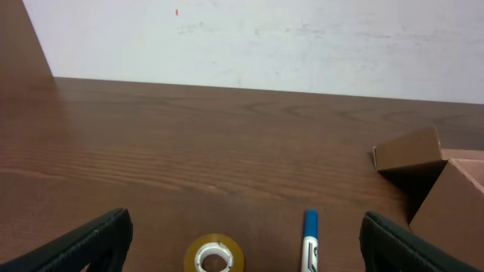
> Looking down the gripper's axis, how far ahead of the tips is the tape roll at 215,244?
About 0.098 meters.
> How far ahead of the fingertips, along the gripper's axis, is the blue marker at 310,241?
Close to 0.105 meters.
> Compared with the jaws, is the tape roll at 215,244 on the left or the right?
Hmm, left.
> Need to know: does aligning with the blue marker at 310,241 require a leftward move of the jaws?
Nope
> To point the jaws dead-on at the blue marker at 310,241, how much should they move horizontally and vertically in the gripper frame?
Shift 0.068 meters right and 0.133 meters down.
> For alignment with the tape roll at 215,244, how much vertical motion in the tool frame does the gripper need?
Offset is 0.128 meters down.
